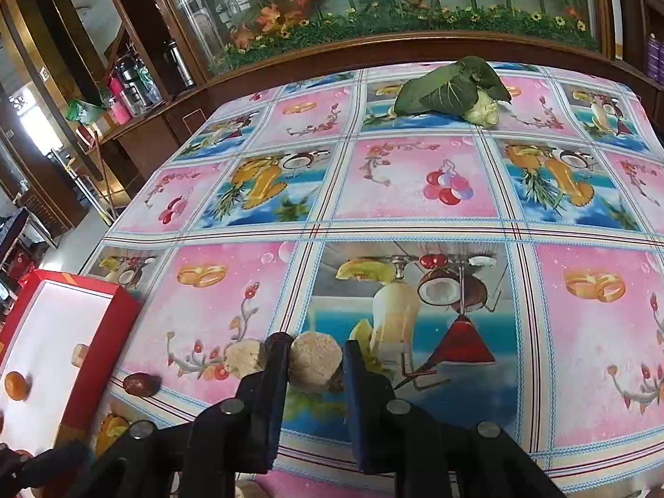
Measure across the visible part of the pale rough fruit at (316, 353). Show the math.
Actual size ~ 2.5 cm
Edges: (311, 392), (319, 332)
Apparent size = sqrt((319 - 311)**2 + (392 - 332)**2) = 61 px
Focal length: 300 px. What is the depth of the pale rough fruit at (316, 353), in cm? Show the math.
Distance from the camera = focal length * actual size / apparent size = 300 * 2.5 / 61 = 12.3 cm
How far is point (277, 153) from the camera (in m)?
0.327
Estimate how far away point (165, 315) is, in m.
0.218
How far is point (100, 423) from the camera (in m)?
0.168
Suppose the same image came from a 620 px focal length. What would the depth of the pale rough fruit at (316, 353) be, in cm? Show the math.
Distance from the camera = focal length * actual size / apparent size = 620 * 2.5 / 61 = 25.4 cm
